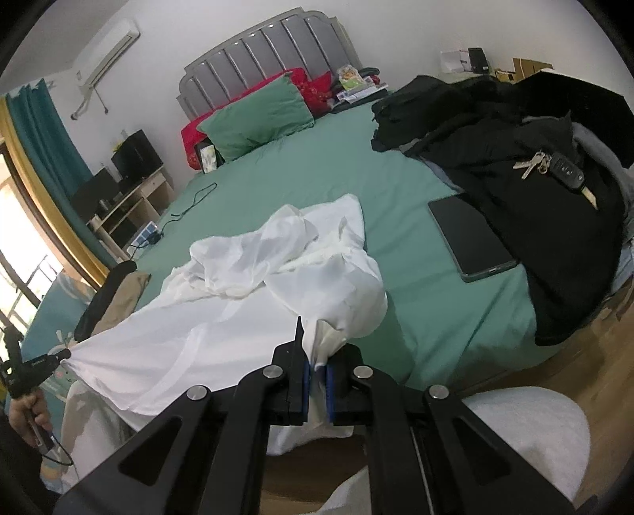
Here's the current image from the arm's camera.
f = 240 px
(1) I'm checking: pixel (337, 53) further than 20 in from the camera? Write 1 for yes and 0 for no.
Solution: 1
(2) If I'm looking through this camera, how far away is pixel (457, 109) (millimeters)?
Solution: 354 mm
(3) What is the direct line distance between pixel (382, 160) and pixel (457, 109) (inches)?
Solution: 8.6 in
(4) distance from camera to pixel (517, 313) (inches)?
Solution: 6.7 in
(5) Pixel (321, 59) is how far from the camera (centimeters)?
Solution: 136.8 cm
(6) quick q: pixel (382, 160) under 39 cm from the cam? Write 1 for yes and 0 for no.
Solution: 0
